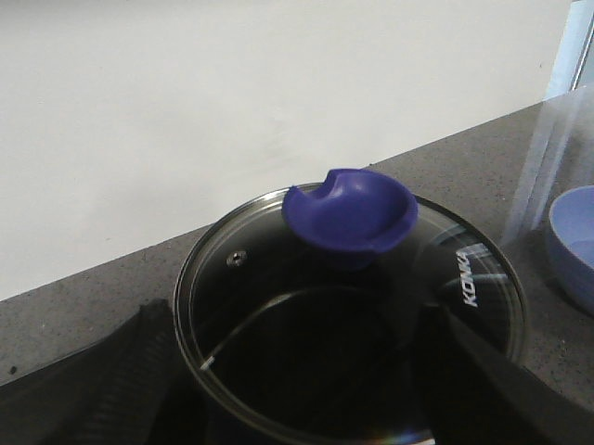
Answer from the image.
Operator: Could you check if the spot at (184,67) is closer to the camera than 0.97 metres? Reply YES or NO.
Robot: YES
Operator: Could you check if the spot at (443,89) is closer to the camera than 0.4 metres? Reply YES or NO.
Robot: NO
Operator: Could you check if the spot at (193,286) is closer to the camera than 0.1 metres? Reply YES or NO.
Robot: NO
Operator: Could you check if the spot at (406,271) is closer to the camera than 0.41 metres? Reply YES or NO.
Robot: YES
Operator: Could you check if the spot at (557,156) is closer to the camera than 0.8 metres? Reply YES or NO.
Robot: YES
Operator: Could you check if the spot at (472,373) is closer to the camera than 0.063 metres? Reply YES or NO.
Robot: NO
